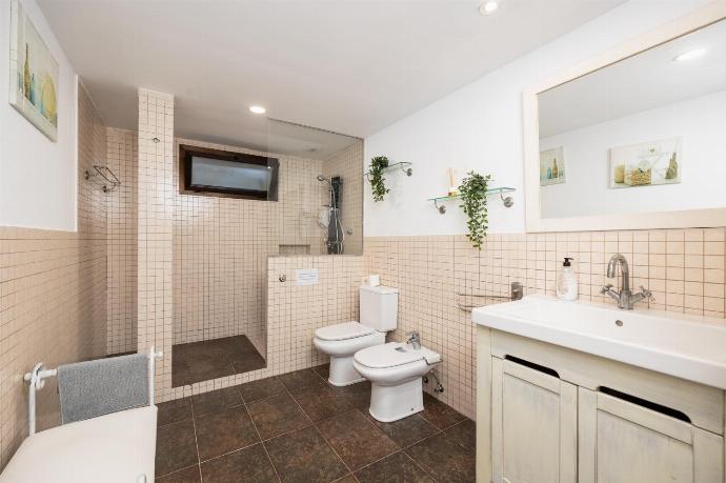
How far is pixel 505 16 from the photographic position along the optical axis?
1455mm

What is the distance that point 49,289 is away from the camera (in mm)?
1549

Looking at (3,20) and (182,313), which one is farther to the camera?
(182,313)

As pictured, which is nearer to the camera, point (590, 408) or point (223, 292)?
point (590, 408)

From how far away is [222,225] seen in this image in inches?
138

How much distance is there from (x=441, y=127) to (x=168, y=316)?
8.08 feet

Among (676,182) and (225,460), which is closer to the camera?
(676,182)

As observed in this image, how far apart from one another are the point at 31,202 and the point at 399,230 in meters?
2.25

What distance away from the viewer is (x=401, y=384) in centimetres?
207

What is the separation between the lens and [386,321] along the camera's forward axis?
267 cm

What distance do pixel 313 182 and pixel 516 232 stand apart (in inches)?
78.1

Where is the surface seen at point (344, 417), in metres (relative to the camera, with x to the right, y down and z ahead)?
(-0.12, 1.19, 2.07)

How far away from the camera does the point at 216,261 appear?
346 centimetres

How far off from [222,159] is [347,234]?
1.70 meters

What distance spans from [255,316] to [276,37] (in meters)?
2.78

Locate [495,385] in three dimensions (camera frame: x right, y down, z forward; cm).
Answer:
(58, 63, 133)

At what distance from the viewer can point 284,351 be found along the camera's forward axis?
275cm

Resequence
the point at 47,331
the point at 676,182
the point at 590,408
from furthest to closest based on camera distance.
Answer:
the point at 47,331
the point at 676,182
the point at 590,408

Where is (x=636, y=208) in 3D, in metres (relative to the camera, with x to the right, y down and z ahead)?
(1.21, -0.14, 1.36)

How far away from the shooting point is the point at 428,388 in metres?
2.38

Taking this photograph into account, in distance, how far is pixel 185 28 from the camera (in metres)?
1.57

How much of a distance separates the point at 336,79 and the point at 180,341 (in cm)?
306

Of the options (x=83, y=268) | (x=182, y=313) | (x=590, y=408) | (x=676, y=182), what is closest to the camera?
(x=590, y=408)
